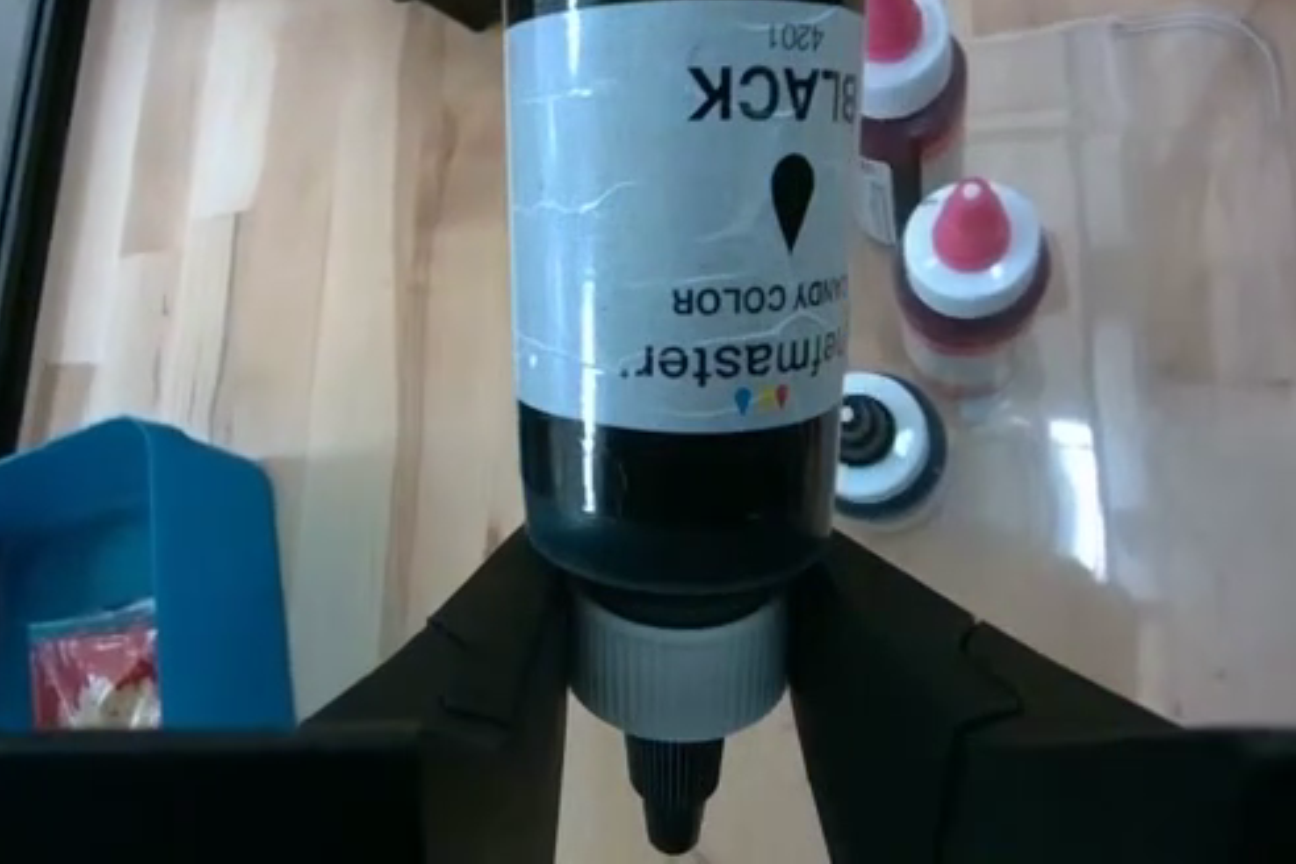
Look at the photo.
Query: Suppose a toy car drives from the white cap at <973, 230> straight to the photo's right side. Does it have to cross the middle of the photo?
Result: no
Query: A time-of-flight sensor at the camera times light round trips. Which gives the shorter round trip: the white cap at <973, 230> or the black food-colour bottle at <686, 30>?
Result: the black food-colour bottle
Query: Would moving the white cap at <973, 230> leftward in the camera view bring it horizontally closer to the black food-colour bottle at <686, 30>?
Result: yes
Query: Suppose someone insists the black food-colour bottle at <686, 30> is not closer to the camera than the white cap at <973, 230>. Are they wrong or right?
Result: wrong
